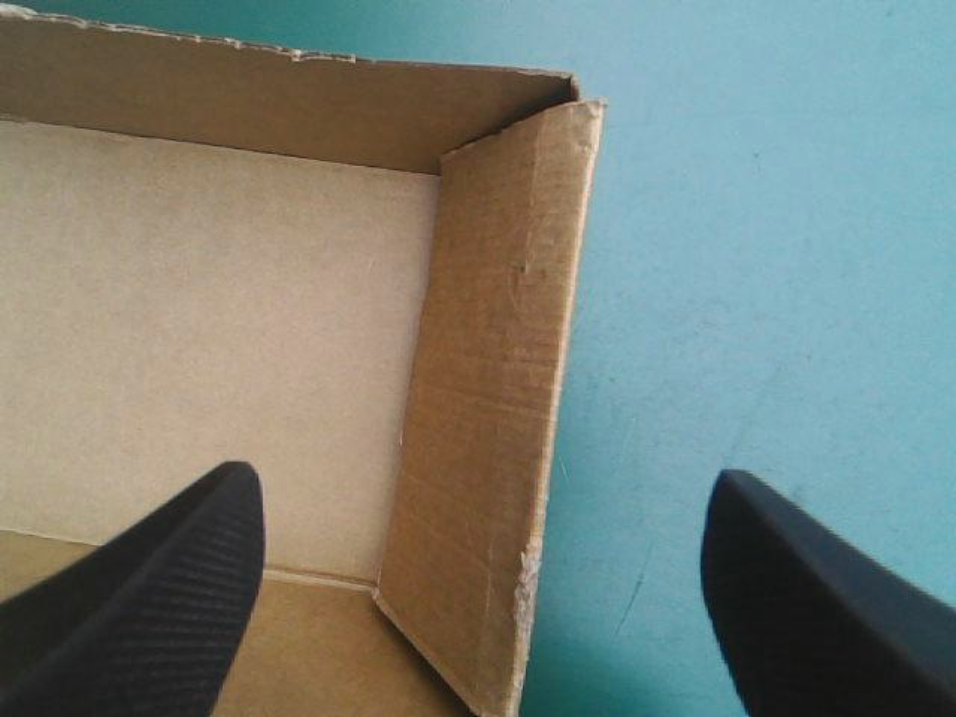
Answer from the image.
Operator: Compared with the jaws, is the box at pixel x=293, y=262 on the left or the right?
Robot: Left, that's it.
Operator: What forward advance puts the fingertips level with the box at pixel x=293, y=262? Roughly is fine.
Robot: Roughly 20 cm ahead of the tips.
